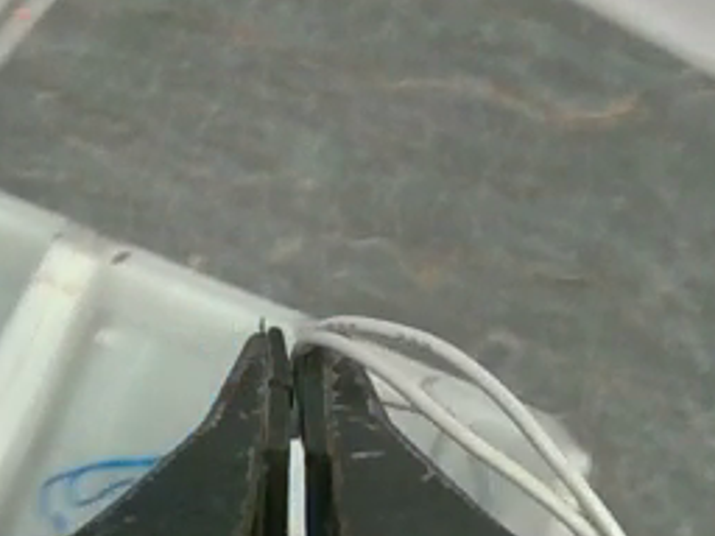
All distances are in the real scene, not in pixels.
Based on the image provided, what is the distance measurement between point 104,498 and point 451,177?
0.909 ft

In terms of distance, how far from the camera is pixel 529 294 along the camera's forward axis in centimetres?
62.4

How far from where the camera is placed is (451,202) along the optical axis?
2.094 ft

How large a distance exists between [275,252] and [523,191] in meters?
0.16

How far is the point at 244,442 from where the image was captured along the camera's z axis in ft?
0.35

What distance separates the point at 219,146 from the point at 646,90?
0.990ft

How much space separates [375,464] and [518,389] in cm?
50.1

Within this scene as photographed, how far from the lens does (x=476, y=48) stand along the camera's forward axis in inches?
27.71

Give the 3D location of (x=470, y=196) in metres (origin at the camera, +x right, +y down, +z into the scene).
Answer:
(0.066, -0.042, 0.644)

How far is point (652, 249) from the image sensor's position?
0.67 meters

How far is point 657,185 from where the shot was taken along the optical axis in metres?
0.69

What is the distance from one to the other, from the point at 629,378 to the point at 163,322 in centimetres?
26.3

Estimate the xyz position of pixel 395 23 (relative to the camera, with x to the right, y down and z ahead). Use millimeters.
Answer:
(24, -156, 694)

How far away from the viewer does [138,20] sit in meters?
0.63

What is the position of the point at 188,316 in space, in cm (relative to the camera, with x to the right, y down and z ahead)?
(-8.0, 2.3, 51.4)

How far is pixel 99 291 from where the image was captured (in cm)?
49.0

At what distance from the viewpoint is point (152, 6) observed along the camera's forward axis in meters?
0.64

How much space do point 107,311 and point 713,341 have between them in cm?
35.0
